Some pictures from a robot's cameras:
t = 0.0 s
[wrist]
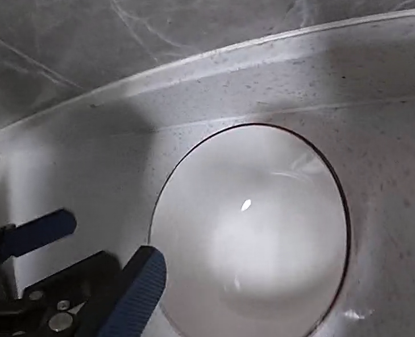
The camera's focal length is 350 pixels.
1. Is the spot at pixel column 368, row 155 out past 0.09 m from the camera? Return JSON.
{"value": true}
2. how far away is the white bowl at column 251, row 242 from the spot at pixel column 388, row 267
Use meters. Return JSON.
{"value_m": 0.091}
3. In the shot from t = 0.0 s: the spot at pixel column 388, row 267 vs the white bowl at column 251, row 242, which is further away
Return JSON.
{"value": "white bowl at column 251, row 242"}
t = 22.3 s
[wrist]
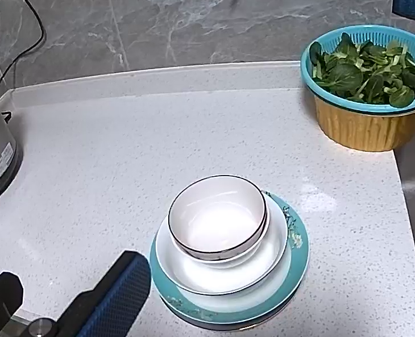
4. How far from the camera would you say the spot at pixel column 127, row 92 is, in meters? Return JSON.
{"value_m": 0.851}
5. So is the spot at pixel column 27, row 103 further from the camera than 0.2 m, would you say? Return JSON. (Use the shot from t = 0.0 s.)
{"value": true}
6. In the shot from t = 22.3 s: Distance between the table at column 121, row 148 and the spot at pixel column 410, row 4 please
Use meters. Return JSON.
{"value_m": 0.653}
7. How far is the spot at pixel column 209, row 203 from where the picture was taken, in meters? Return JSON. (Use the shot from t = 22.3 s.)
{"value_m": 0.429}
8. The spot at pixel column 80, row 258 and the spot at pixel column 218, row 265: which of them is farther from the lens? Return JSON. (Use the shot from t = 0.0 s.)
{"value": "spot at pixel column 80, row 258"}
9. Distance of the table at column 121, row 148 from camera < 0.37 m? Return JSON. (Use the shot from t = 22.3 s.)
{"value": false}
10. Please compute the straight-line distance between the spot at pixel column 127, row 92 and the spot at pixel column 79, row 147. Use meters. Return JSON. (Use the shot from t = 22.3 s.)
{"value_m": 0.195}
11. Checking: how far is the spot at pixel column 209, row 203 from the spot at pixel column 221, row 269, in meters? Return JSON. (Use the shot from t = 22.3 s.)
{"value_m": 0.085}
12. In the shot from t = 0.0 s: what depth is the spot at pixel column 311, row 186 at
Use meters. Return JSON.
{"value_m": 0.210}
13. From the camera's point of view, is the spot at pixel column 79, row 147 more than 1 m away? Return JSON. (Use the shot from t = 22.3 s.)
{"value": false}
